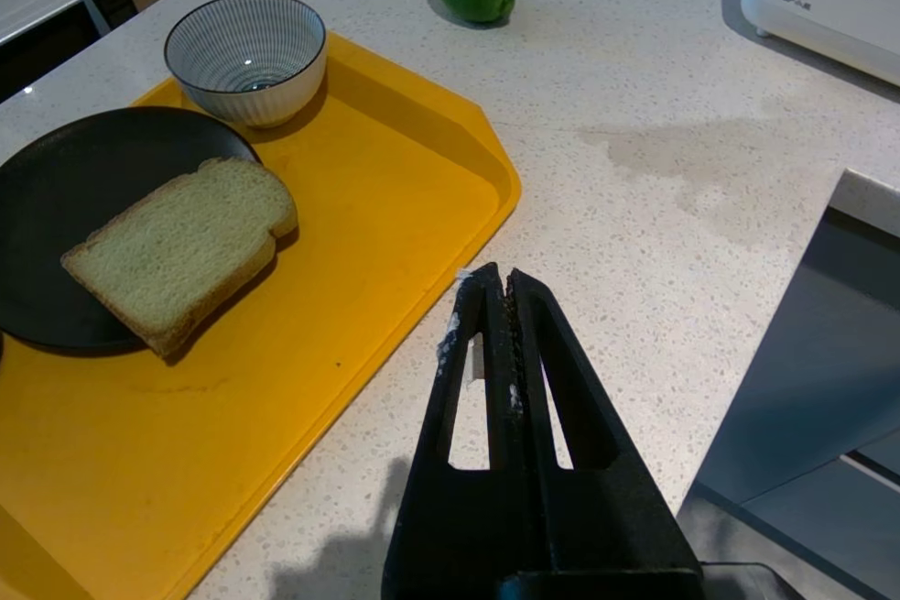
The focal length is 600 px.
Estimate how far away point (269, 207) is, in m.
0.39
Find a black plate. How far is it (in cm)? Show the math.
Location: (46, 205)
Edges: (17, 339), (162, 106)
Apparent span = √((162 − 17)² + (339 − 106)²) = 274 px
Real span ≈ 19.5 cm
Distance = focal length × real span ÷ apparent span = 600 × 19.5 ÷ 274 = 42.7 cm
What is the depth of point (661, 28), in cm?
54.9
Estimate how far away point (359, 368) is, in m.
0.37
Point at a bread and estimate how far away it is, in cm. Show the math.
Location: (182, 245)
Edges: (111, 312), (263, 167)
Apparent span = √((263 − 111)² + (312 − 167)²) = 210 px
Real span ≈ 13.3 cm
Distance = focal length × real span ÷ apparent span = 600 × 13.3 ÷ 210 = 38.0 cm
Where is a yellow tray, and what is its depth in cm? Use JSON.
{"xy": [411, 177], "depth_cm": 45.3}
